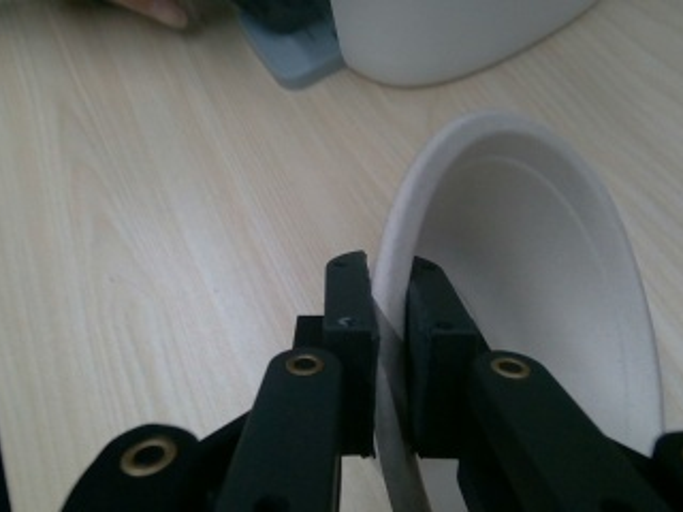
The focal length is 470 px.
Any idea how far the spot at (380,432) is from the spot at (86,37), in cm? about 30.9 cm
Depth of the spot at (536,404) from the viewer, in cm? about 6.1 cm
i need the depth for the spot at (380,432)
(Unit: cm) about 8.0 cm
Tell me the distance from the viewpoint to the spot at (18,112). (Unit: cm) about 26.4 cm
Would you say the spot at (35,410) or the spot at (86,37) is farther from the camera? the spot at (86,37)
distance camera the spot at (24,118)
(Unit: cm) about 26.2 cm
Find the real distance, not the image one, between the spot at (18,112) and the spot at (536,404). (Unit: cm) about 31.2 cm
need distance the spot at (35,410) to the spot at (664,75)
(Unit: cm) about 33.0 cm
